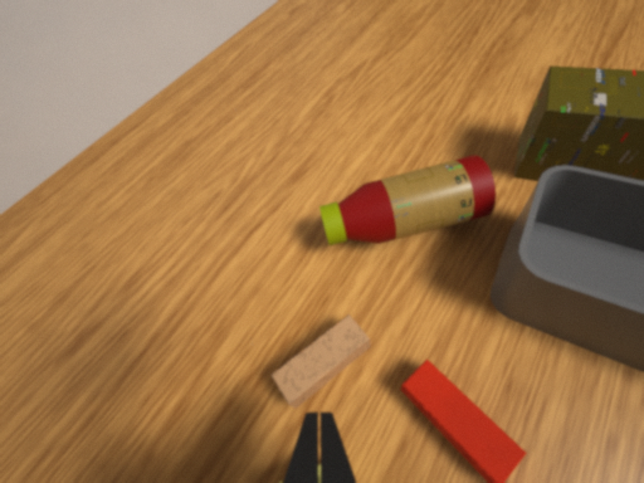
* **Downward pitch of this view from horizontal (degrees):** 56
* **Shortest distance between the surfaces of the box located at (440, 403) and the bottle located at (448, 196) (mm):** 82
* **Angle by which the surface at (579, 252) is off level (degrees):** 0
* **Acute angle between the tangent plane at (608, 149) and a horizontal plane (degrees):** 90
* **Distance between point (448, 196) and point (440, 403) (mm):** 124
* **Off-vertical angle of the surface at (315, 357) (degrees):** 90
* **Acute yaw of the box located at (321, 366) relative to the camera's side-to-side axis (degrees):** 36
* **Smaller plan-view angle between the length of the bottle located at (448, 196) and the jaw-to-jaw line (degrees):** 10
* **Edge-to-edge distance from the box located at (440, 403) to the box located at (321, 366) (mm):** 29
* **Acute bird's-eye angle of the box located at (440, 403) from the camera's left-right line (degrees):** 49
